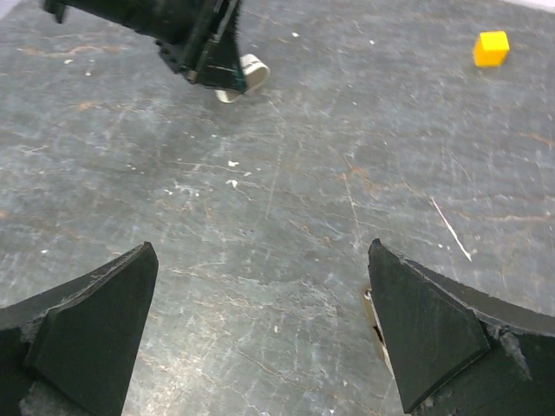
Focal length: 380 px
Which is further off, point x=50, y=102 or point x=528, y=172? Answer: Point x=50, y=102.
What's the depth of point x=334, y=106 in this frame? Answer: Roughly 0.431 metres from the viewpoint.
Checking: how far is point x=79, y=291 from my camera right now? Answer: It's about 0.093 metres away.
